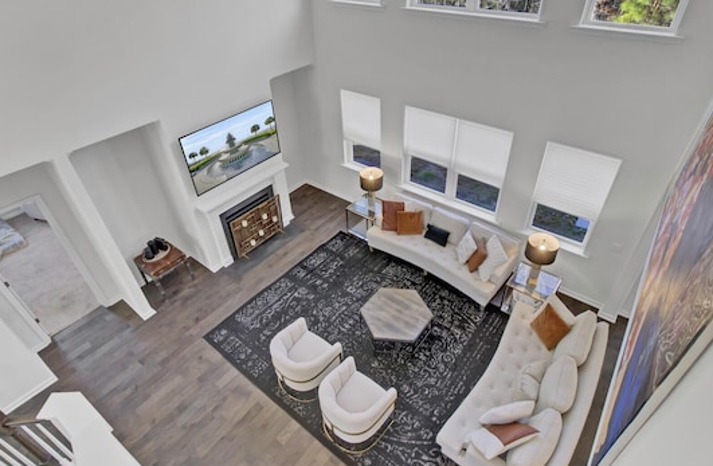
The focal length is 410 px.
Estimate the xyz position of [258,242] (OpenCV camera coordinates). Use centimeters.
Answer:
(-176, 16, 746)

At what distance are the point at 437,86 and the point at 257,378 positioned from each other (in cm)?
472

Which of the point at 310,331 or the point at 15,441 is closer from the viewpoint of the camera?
the point at 15,441

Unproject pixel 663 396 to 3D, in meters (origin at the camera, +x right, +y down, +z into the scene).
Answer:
(1.09, 0.58, 1.43)

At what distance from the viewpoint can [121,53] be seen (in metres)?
4.80

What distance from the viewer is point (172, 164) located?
592cm

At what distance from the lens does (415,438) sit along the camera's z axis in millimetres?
4797

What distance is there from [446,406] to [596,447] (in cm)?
254

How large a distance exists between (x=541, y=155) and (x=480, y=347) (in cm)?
274

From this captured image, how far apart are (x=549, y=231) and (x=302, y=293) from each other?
3.90m

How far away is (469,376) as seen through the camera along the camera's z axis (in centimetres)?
531

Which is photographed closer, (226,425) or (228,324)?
(226,425)

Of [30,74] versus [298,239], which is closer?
[30,74]

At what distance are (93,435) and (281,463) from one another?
7.17ft

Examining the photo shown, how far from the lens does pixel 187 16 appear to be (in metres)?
5.23

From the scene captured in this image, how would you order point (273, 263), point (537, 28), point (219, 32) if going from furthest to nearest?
1. point (273, 263)
2. point (219, 32)
3. point (537, 28)

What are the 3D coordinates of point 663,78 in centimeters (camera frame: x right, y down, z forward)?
(319, -160, 405)

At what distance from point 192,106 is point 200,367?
11.8ft

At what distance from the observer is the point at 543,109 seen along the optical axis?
5.01 meters

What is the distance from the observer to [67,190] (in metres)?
5.05

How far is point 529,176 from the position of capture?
5601 mm

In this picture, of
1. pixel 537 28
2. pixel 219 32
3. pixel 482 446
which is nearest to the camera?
pixel 482 446

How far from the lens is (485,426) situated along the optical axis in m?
4.13
